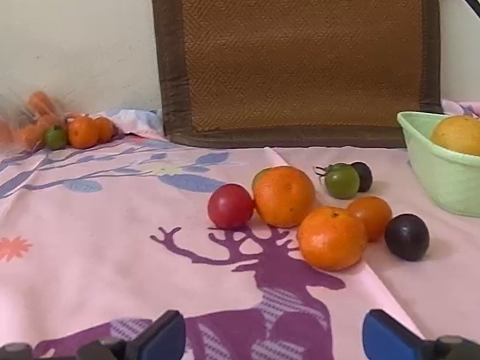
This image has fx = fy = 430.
Query: If the picture were reflected across its vertical centre line, is the green tomato located at (x=341, y=180) then to the left or right of the red tomato located at (x=231, y=205)?
Result: left
Query: Is it wrong to say that the red tomato located at (x=231, y=205) sits left of the green tomato located at (x=341, y=180) from the camera's point of view?
Result: no
Query: If the robot was trying to centre the dark plum, did its aim overshoot to the left?
Result: yes
Query: Which way, right or left in the camera's view, would the dark plum move if kicked on the side turned toward the large mandarin located at (x=284, y=196)?
Result: right
